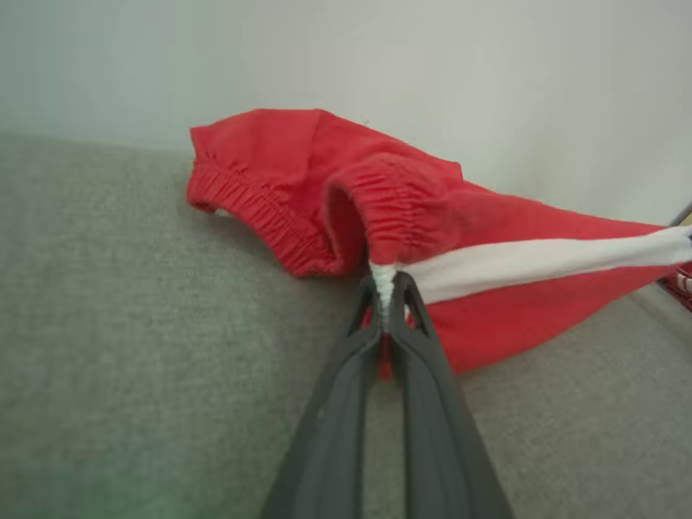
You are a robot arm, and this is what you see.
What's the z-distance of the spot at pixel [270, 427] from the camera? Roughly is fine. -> 9 cm or so.
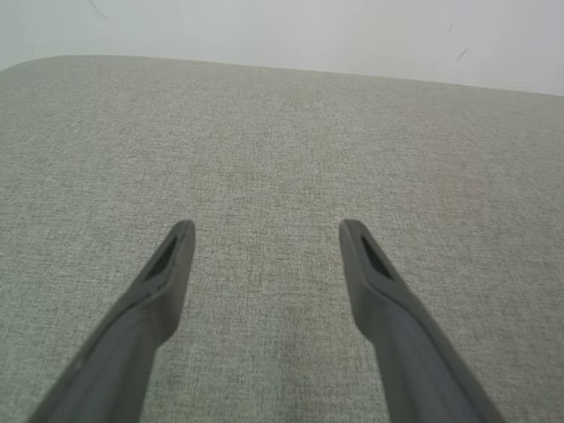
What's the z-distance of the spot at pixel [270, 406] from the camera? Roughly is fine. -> 14 cm or so.
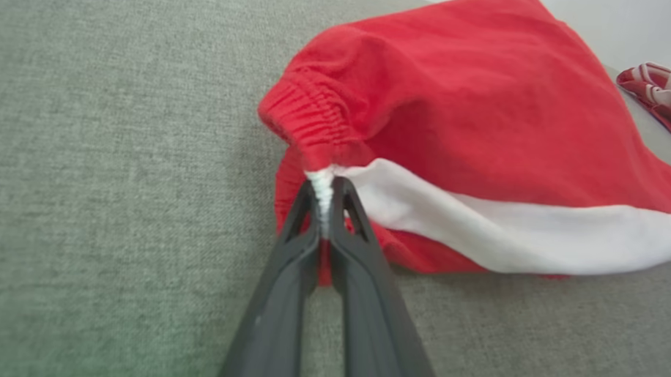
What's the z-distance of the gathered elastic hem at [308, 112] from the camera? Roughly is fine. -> 10 cm or so.
